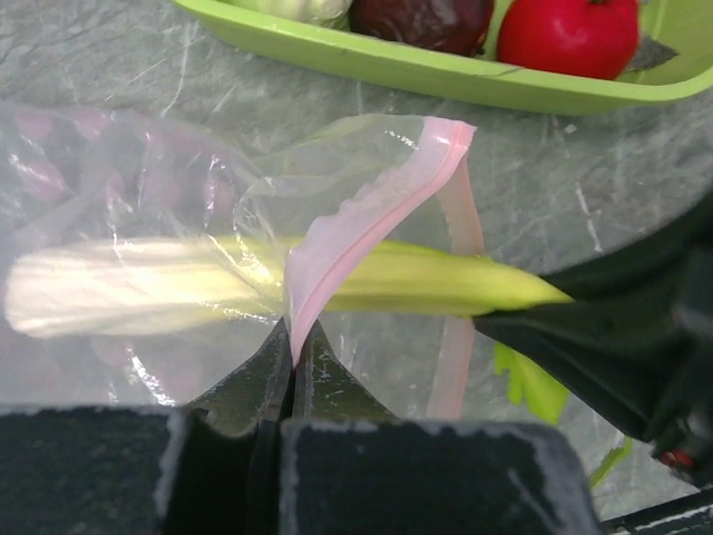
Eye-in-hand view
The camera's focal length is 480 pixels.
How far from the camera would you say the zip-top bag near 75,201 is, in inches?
12.1 inches
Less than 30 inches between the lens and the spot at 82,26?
yes
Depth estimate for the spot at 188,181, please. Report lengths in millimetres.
316 millimetres
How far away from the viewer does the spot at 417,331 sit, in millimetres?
321 millimetres
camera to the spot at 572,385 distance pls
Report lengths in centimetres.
19.5 centimetres
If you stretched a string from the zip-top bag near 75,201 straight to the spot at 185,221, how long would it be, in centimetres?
7.5 centimetres
